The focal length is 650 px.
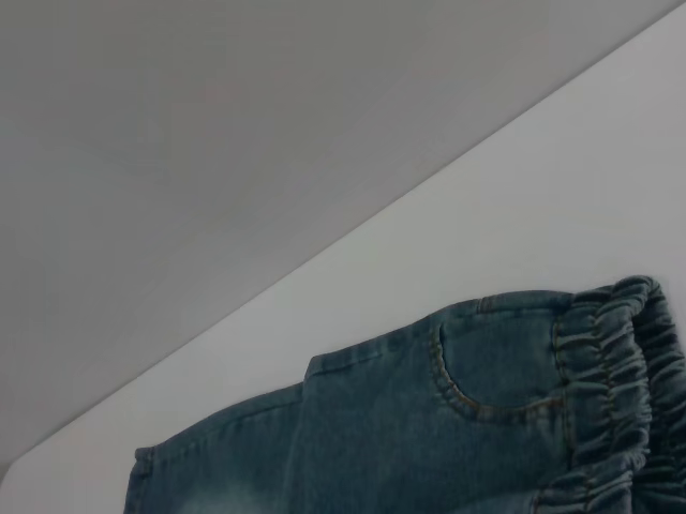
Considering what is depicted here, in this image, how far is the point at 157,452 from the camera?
59.6 centimetres

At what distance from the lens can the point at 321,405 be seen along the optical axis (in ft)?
1.468

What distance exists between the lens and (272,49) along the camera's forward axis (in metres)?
0.390

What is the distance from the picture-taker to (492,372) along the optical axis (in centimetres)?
35.3

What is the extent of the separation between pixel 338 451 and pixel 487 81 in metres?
0.259

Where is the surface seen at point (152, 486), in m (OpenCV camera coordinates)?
(-0.173, 0.201, 0.577)

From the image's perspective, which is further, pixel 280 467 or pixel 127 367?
pixel 127 367

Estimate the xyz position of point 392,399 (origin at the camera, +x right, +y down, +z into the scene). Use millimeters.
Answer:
(26, 87, 400)

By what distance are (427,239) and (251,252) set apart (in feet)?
0.549

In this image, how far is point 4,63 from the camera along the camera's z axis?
38.4 centimetres

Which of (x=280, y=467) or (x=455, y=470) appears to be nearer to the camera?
(x=455, y=470)

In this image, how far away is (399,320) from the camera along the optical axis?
0.448 m

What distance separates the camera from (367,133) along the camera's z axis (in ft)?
1.492

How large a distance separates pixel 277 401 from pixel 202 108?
218mm

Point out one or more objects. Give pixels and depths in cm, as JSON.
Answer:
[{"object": "stitched pocket", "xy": [483, 374], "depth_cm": 35.7}]

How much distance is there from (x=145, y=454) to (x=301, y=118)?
361 millimetres

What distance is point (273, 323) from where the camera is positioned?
57.0 centimetres

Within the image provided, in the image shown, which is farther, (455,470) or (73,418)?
(73,418)
